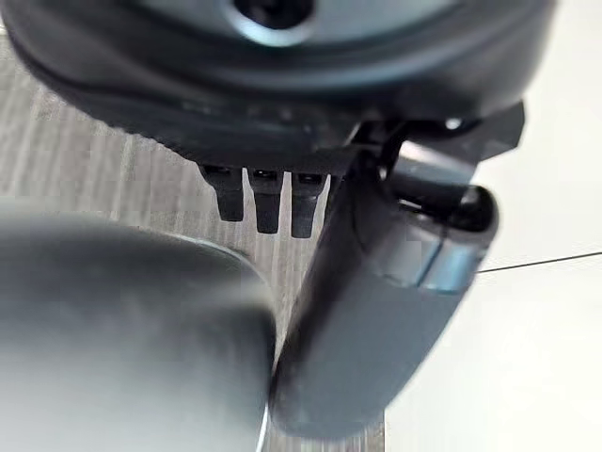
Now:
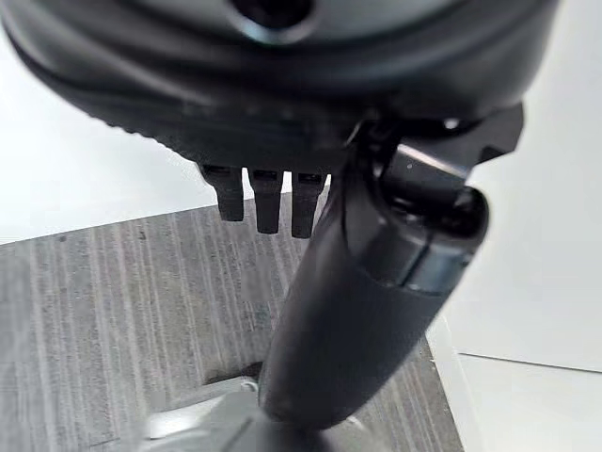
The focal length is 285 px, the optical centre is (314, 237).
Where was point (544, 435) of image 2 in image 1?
[478, 340]
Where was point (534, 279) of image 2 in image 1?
[516, 197]
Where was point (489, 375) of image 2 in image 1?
hidden
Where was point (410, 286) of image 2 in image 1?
on the gripper
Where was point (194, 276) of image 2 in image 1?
hidden
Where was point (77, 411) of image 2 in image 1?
[69, 211]
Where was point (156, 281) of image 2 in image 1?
hidden
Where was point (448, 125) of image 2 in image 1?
on the gripper
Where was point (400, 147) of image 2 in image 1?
on the gripper
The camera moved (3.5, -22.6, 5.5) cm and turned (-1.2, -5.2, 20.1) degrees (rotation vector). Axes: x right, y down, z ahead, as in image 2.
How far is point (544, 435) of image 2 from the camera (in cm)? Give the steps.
Match in image 1: (478, 340)
Lens distortion: small
Corrected for the turn = (478, 340) rotated by (1.2, 5.2, -20.1) degrees = (540, 269)
Parallax in y = 269 - 435 = -166 px
Pixels from centre = 269 - 237 = 32 px
Depth = (focal length * move down - pixels from centre * move ahead) / parallax = (285 * (-22.6) - 32 * 5.5) / (-166) = (-6441 - 176) / (-166) = -6617 / (-166) = 39.9 cm
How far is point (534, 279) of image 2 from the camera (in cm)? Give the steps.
Match in image 1: (516, 197)
Lens distortion: small
Corrected for the turn = (516, 197) rotated by (1.2, 5.2, -20.1) degrees = (528, 111)
Parallax in y = 111 - 279 = -168 px
Pixels from centre = 111 - 237 = -126 px
Depth = (focal length * move down - pixels from centre * move ahead) / parallax = (285 * (-22.6) - (-126) * 5.5) / (-168) = (-6441 - (-693)) / (-168) = -5748 / (-168) = 34.2 cm
